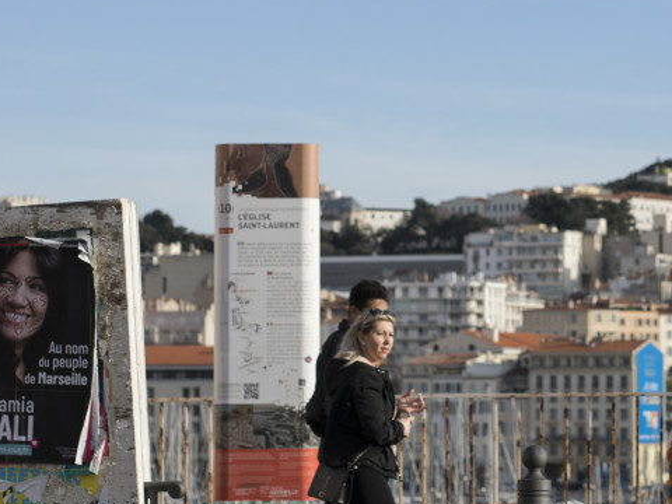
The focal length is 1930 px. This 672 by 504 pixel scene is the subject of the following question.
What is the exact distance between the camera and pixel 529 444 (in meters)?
6.48

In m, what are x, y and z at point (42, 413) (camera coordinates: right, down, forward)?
(-0.99, 0.55, 6.68)

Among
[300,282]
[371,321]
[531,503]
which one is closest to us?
[531,503]

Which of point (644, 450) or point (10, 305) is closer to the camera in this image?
point (10, 305)

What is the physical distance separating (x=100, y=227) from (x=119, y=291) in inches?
9.0

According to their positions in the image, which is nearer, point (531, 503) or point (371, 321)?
point (531, 503)

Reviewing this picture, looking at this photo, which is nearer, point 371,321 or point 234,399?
point 371,321

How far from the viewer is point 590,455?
447 inches

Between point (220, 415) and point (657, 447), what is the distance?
2.80 meters

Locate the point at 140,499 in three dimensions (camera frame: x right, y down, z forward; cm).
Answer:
(-66, 83, 659)

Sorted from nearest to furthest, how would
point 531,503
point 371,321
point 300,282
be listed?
point 531,503
point 371,321
point 300,282

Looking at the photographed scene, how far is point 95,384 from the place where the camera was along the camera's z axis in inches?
261

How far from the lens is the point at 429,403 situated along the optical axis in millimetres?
12166

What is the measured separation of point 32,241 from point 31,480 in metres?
0.82

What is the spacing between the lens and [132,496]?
659 centimetres

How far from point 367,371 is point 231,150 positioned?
2536 mm

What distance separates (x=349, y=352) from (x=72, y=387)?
201 centimetres

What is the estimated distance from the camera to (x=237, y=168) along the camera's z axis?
10.4 m

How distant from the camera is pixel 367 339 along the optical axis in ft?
27.3

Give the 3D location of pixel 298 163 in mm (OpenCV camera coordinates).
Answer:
(-197, -477, 10431)

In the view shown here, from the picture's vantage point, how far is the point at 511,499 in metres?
20.6

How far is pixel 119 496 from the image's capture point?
6613 millimetres

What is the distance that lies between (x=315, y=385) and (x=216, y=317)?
1.46 meters
